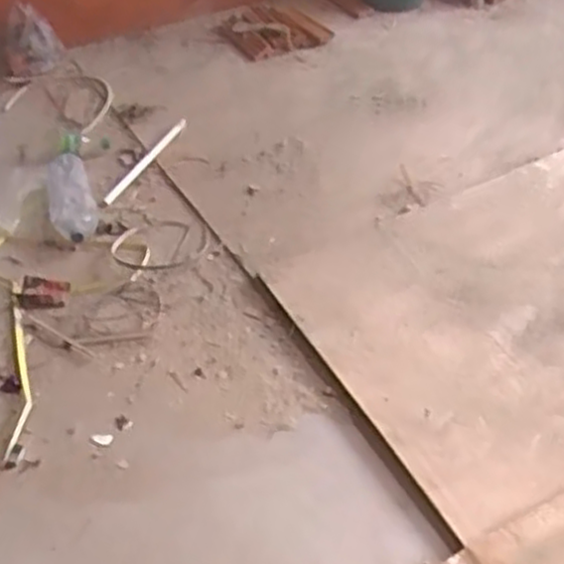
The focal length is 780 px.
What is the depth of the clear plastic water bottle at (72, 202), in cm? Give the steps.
Endpoints: (55, 158), (82, 241)
Real size ≈ 20.5 cm
Size in the image = √((82 - 55)² + (241 - 158)²) = 87 px
Depth = focal length · real size / size in the image = 780 · 20.5 / 87 = 183.8 cm
